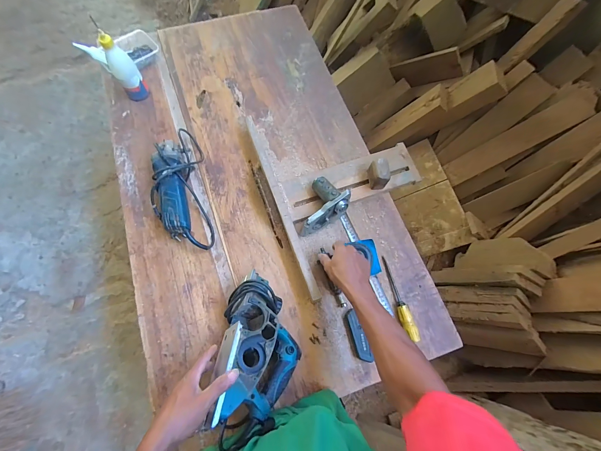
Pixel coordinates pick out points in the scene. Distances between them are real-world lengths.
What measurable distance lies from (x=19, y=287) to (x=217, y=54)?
1465 mm

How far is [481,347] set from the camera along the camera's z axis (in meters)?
1.036

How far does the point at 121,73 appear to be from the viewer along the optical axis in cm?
71.3

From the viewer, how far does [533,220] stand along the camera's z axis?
1.098 m

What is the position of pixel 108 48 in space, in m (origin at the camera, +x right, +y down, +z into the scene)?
(-0.487, -0.448, 0.667)

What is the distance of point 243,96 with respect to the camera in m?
0.830

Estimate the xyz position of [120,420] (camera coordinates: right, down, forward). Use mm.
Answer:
(-783, 848, 1148)

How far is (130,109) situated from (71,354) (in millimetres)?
1176

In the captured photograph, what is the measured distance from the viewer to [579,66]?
1060 mm

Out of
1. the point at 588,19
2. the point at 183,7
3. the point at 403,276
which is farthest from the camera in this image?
the point at 183,7

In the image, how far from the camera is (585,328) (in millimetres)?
845

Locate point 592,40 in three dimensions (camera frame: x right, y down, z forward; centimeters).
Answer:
(117.8, -74.3, 106.2)

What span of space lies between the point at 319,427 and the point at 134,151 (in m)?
0.793

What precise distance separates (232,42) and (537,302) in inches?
54.54

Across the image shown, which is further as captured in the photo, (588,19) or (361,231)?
(588,19)

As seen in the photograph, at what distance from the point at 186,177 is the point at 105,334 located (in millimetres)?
1042

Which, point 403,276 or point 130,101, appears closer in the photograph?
point 403,276

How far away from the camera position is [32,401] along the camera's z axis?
112.6 centimetres

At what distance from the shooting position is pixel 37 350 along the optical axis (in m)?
1.203

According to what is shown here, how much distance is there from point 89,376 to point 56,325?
0.982ft

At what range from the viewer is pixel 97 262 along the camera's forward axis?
53.18 inches

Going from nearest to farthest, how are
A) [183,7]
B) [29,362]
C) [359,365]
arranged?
1. [359,365]
2. [29,362]
3. [183,7]

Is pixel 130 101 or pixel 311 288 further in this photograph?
pixel 130 101
